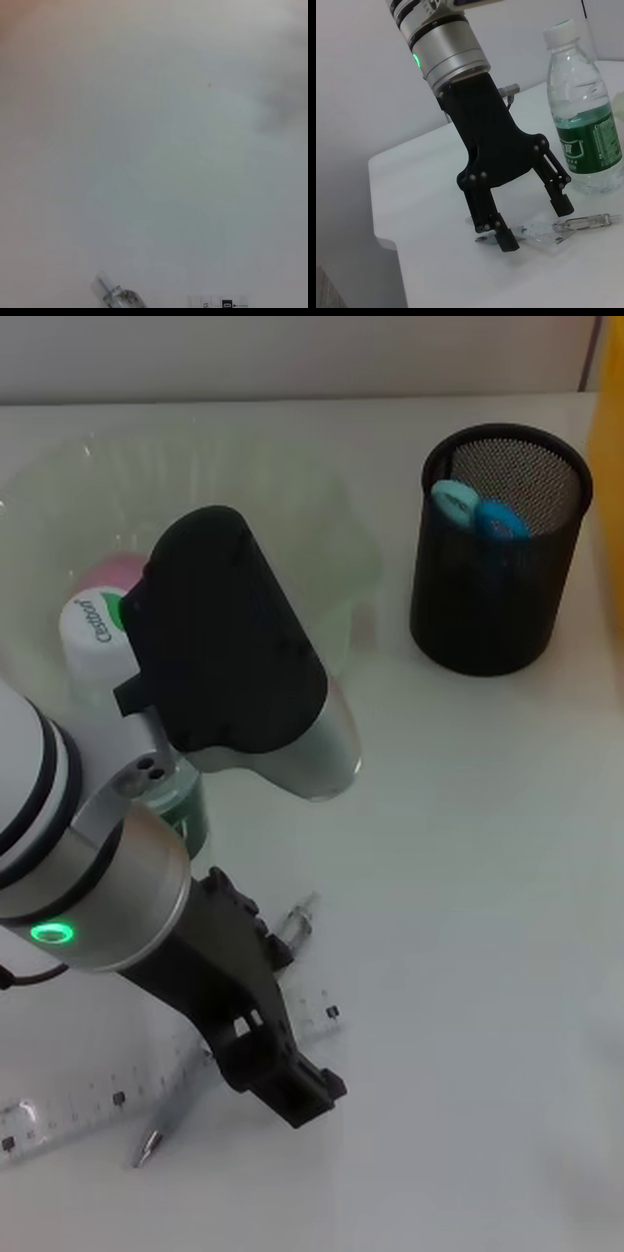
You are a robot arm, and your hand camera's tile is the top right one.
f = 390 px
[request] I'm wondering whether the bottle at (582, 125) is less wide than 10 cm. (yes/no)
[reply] yes
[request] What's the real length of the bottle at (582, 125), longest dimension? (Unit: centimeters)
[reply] 17.7
